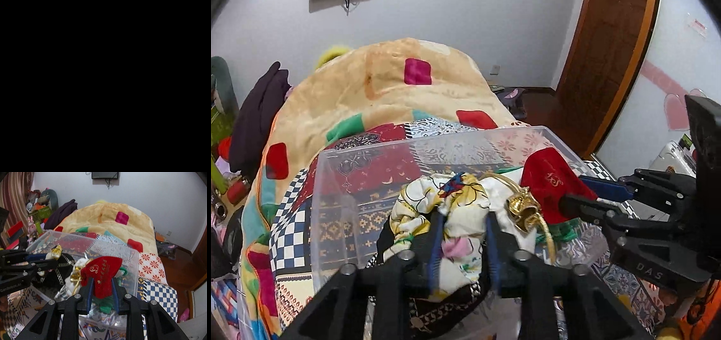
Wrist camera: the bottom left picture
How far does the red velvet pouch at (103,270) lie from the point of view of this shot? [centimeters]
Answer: Close to 12.9 centimeters.
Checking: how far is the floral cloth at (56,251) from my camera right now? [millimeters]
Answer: It's 139 millimeters away.
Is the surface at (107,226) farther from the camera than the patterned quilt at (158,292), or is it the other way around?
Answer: The surface at (107,226), I'd say.
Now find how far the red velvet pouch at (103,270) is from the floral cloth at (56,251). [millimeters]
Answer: That's roughly 92 millimeters.
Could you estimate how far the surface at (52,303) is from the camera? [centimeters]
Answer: Approximately 6.0 centimeters.
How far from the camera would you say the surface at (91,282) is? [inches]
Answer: I'd say 4.0 inches.
